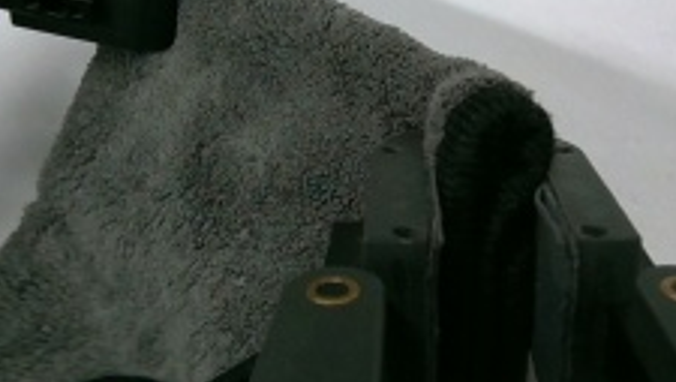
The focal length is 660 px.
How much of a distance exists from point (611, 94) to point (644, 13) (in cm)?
2.4

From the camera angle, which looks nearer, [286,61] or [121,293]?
[286,61]

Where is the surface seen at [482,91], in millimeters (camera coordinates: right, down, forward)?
(21, -14, 90)

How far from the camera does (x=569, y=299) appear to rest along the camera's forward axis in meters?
0.075

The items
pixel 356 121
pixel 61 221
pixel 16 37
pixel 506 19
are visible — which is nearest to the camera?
pixel 356 121

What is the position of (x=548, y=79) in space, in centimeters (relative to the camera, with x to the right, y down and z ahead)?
(5.2, -2.7, 15.5)

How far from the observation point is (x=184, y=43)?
0.170 m

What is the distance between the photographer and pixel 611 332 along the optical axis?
0.074 meters

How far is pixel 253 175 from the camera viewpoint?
6.05 inches

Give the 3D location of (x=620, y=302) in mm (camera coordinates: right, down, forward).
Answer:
(32, 13, 73)

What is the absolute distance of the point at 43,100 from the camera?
263 mm

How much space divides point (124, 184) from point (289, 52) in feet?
0.209

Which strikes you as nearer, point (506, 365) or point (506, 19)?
point (506, 365)

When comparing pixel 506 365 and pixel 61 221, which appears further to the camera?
pixel 61 221

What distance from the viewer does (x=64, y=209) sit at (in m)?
0.197

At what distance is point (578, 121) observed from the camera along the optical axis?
0.480ft

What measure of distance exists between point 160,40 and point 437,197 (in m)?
0.110

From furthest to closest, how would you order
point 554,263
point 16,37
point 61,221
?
point 16,37 → point 61,221 → point 554,263

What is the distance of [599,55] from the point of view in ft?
0.493

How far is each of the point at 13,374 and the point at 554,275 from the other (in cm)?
16.0

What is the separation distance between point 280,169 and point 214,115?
0.028 metres

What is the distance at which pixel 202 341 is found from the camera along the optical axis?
0.162m

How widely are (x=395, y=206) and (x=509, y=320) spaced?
25mm
